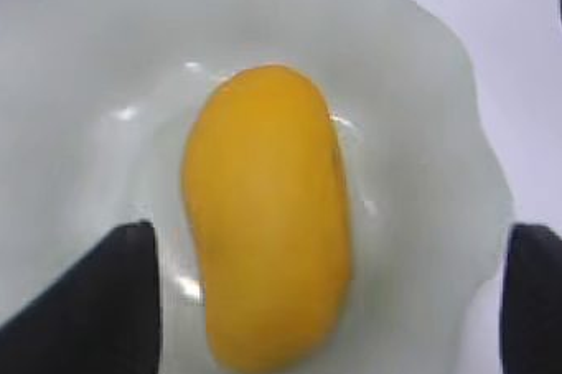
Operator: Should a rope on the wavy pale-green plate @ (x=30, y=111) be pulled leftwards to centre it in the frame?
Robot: no
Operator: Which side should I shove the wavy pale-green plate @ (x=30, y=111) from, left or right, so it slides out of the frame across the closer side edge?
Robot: right
